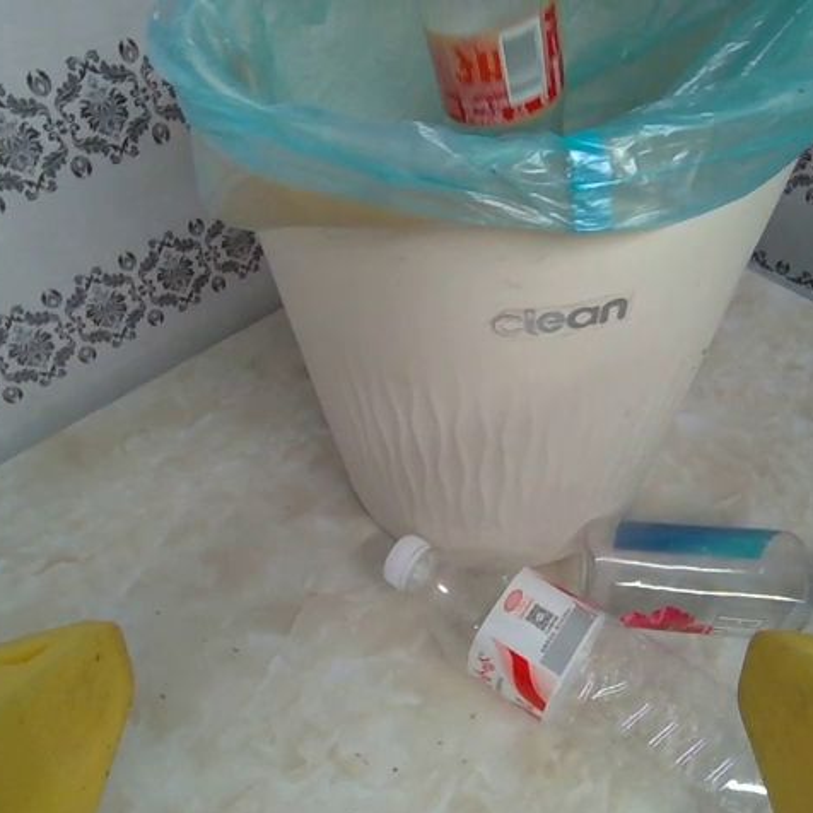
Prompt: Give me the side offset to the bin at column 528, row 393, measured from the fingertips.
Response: Looks like 3.9 cm right.

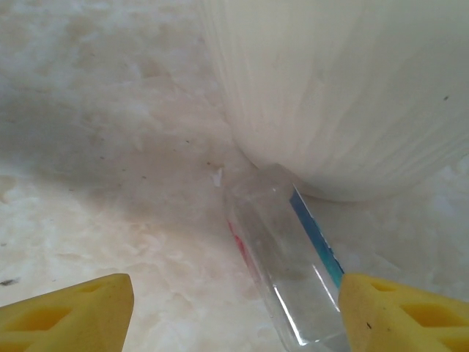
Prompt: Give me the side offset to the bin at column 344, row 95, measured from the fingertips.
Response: Looks like 4.5 cm right.

